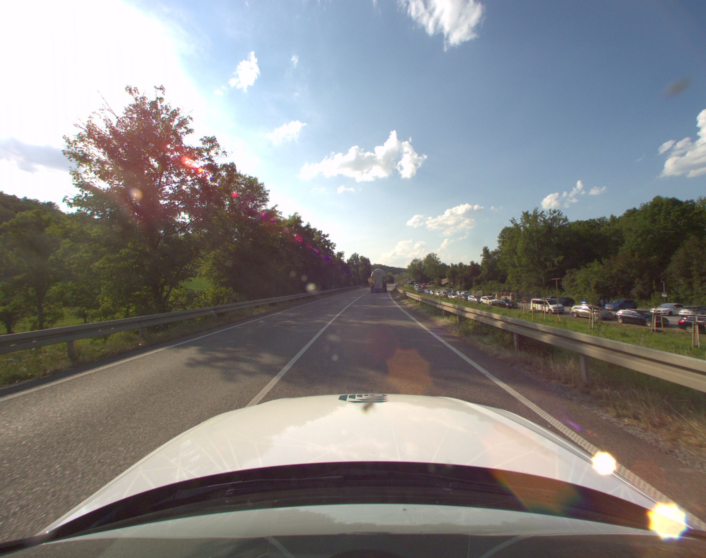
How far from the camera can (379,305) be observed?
21049 millimetres

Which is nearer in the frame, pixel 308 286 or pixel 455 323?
pixel 455 323

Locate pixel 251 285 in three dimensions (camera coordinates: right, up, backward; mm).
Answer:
(-8320, -525, -24363)

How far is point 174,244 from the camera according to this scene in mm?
16543

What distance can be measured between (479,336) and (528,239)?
225ft

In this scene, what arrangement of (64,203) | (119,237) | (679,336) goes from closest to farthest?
(64,203), (119,237), (679,336)

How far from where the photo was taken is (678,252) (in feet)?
140

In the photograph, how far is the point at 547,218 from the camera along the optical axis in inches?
2459

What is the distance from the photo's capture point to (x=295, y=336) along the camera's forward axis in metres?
8.82

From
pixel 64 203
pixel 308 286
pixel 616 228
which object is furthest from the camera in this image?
pixel 616 228

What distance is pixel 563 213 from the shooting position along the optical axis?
62.8m

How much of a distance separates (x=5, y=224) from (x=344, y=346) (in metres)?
57.2

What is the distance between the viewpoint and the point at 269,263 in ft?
92.4

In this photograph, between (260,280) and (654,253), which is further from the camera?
(654,253)

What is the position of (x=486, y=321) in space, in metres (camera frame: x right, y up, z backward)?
(3.53, -1.11, -7.73)

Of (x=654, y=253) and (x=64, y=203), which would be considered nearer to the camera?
(x=64, y=203)

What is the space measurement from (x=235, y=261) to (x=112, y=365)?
18149 mm

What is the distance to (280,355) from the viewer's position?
6.50m

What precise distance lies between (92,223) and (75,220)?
0.89 m

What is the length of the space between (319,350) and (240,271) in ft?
61.7

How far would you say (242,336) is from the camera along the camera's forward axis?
357 inches

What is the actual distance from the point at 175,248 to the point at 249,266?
955 centimetres

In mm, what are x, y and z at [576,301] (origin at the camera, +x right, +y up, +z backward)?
(38320, -3827, -50001)
